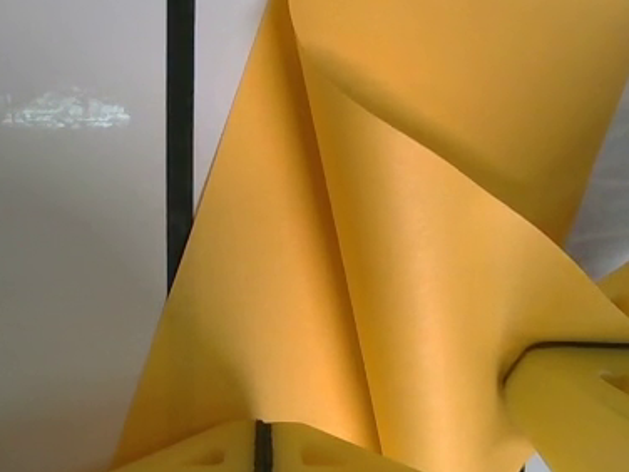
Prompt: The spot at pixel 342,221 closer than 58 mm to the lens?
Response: no

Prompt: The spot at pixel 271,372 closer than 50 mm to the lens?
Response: no

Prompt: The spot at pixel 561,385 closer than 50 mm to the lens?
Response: no

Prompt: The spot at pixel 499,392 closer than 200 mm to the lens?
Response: yes

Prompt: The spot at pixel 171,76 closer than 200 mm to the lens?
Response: yes

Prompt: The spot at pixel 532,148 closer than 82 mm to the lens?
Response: no

